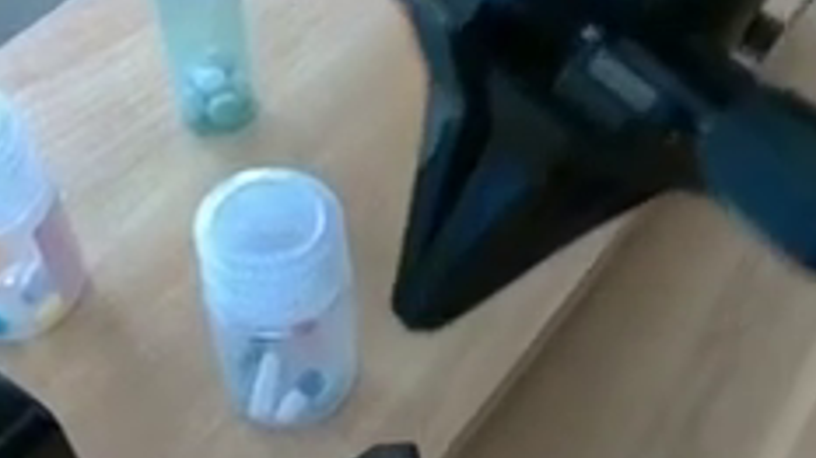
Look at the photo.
How broad is the white cap at column 267, row 222? No need to be exact.
It's about 0.03 m across.

Please tell me the depth of the white cap at column 267, row 222 as seen from the camera. No need to be exact.
Roughly 0.24 m.

